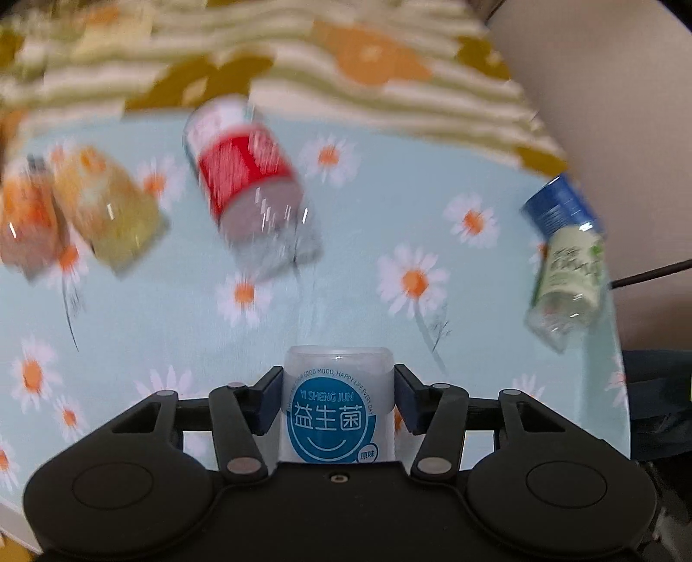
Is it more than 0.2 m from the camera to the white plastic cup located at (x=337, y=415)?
Nope.
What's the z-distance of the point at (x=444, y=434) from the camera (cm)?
~7.4 cm.
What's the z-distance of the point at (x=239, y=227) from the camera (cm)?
~19.0 cm.
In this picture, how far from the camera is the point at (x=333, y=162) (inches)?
~10.1 in.
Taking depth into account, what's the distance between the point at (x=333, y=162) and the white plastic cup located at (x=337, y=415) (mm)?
~212 mm.
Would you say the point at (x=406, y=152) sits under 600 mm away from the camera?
Yep.
